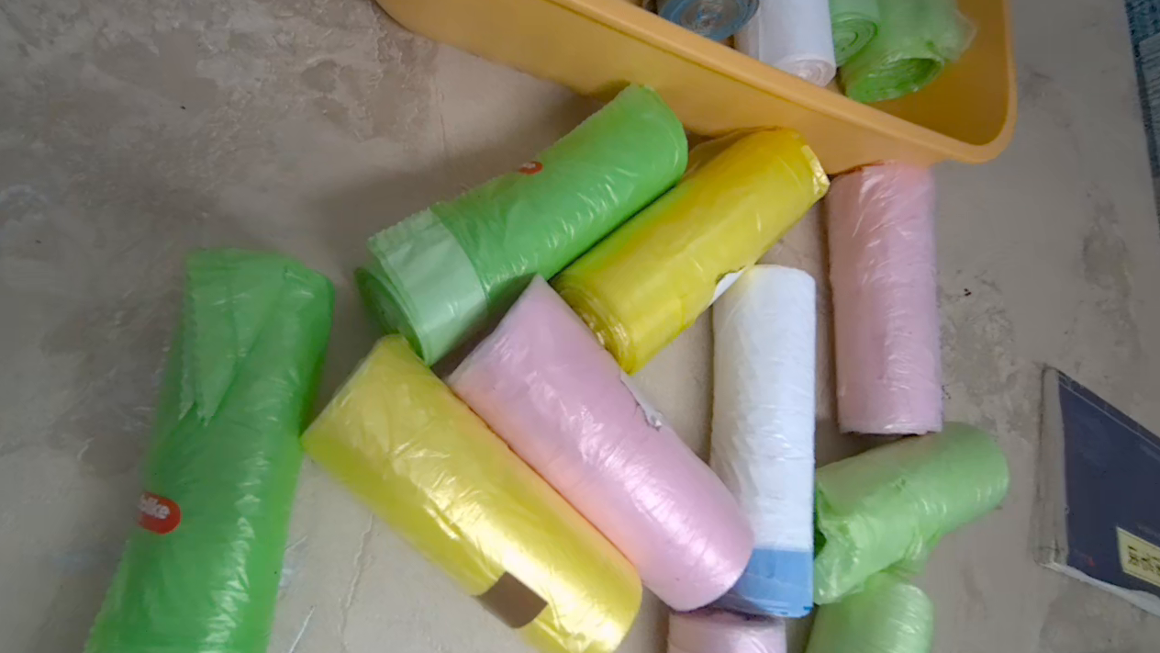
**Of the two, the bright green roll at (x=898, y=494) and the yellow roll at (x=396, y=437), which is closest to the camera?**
yellow roll

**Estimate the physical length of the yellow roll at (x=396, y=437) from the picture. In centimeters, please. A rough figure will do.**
12

